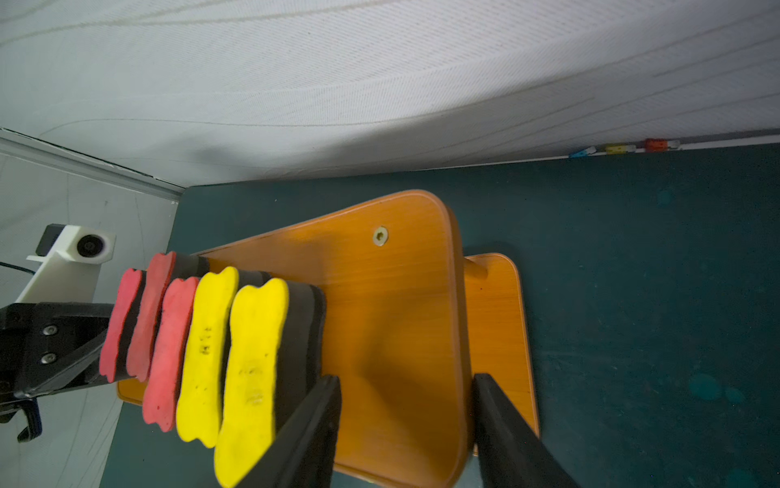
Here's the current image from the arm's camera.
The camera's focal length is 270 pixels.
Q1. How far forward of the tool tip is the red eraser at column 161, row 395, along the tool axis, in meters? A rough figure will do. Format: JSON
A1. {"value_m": 0.03}

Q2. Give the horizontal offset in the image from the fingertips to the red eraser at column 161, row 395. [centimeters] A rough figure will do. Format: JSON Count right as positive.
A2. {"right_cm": -12}

